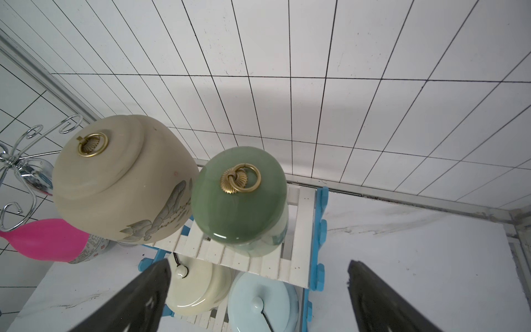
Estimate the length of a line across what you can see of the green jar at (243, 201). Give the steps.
True size ≈ 7.7 cm
Opposite edges: (191, 201), (286, 201)
Size in the image = 286 - 191 = 95 px
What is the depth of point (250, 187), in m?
0.14
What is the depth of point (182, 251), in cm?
22.7
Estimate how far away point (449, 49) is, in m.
0.23
